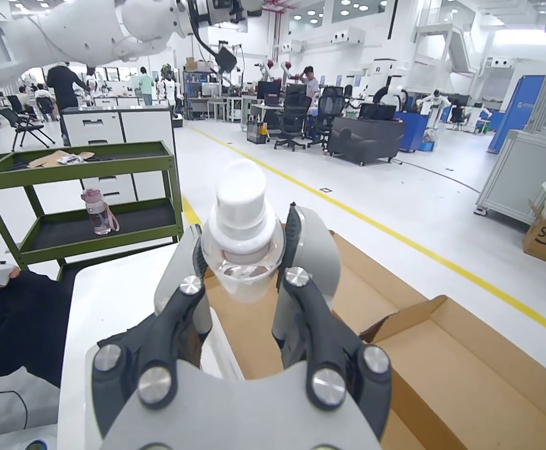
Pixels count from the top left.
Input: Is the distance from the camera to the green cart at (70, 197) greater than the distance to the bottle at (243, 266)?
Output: Yep.
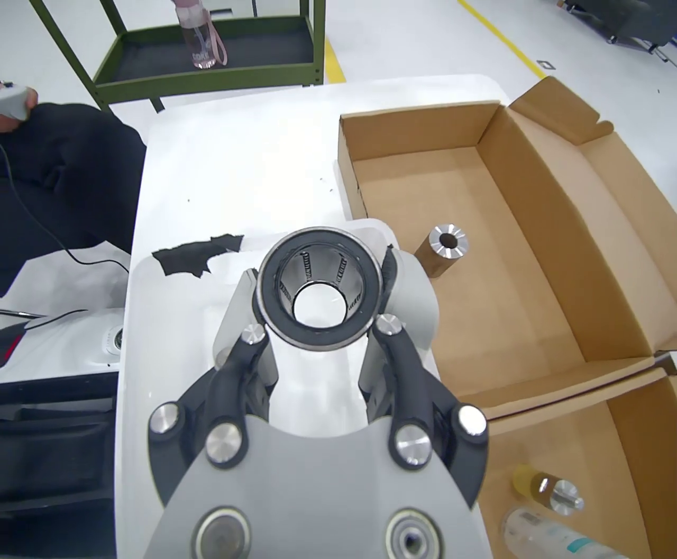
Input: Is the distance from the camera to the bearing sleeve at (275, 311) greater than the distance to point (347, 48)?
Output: Nope.
